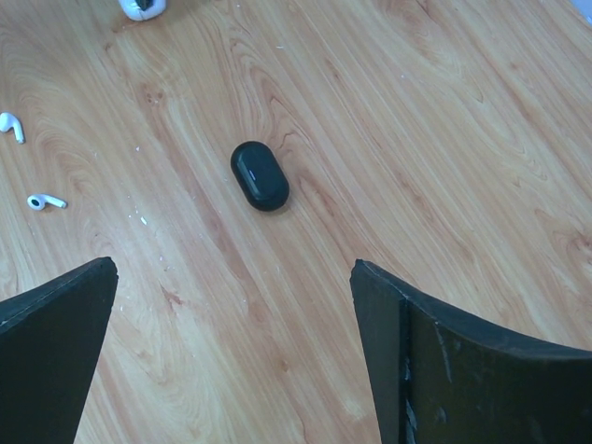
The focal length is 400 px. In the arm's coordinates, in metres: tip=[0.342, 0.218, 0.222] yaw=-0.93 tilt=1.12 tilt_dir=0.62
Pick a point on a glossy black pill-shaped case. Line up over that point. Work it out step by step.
Glossy black pill-shaped case: at (257, 170)
Spot straight below the gripper: (231, 300)
Error right in the image: about 0.022 m
Error up in the image: about 0.110 m
Image right, in the arm's axes = (cos(yaw), sin(yaw)) = (cos(-0.93), sin(-0.93)) = (0.598, -0.802)
Image up, in the arm's axes = (-sin(yaw), cos(yaw)) = (0.802, 0.598)
Move = error right * image right + error up * image up = 0.022 * (0.598, -0.802) + 0.110 * (0.802, 0.598) = (0.101, 0.048) m
New position = tip + move = (0.342, 0.218) + (0.101, 0.048) = (0.443, 0.266) m
Distance to move = sqrt(0.101^2 + 0.048^2) = 0.112 m
Lined up already (within 0.02 m)? 0.112 >= 0.02, so no
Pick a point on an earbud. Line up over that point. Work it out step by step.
Earbud: at (36, 200)
Spot straight below the gripper: (231, 300)
Error right in the image: about -0.173 m
Error up in the image: about 0.087 m
Image right, in the arm's axes = (cos(yaw), sin(yaw)) = (cos(-0.93), sin(-0.93)) = (0.598, -0.802)
Image up, in the arm's axes = (-sin(yaw), cos(yaw)) = (0.802, 0.598)
Move = error right * image right + error up * image up = -0.173 * (0.598, -0.802) + 0.087 * (0.802, 0.598) = (-0.034, 0.191) m
New position = tip + move = (0.342, 0.218) + (-0.034, 0.191) = (0.308, 0.409) m
Distance to move = sqrt((-0.034)^2 + 0.191^2) = 0.194 m
Lined up already (within 0.02 m)? 0.194 >= 0.02, so no
